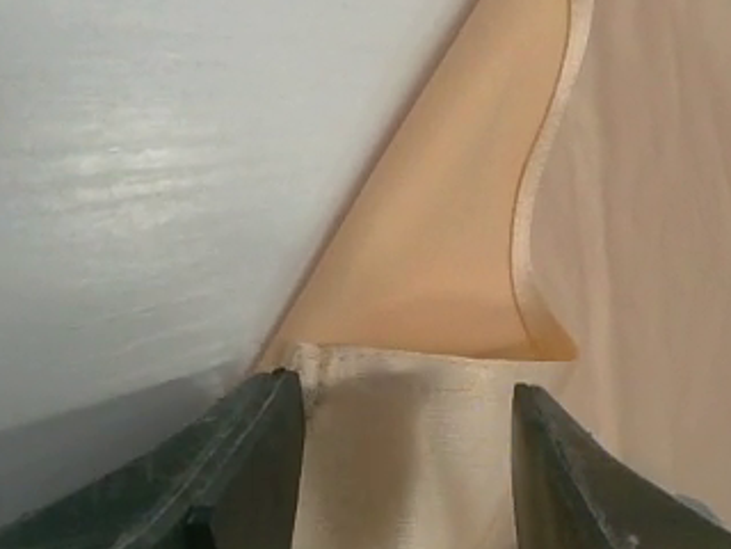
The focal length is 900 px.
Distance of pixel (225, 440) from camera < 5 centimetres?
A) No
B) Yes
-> A
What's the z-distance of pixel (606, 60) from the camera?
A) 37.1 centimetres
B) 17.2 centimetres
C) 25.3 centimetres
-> C
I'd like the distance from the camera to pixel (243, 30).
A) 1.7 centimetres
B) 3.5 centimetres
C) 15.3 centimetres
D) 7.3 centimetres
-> C
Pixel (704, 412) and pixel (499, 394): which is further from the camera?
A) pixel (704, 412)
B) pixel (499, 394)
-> A
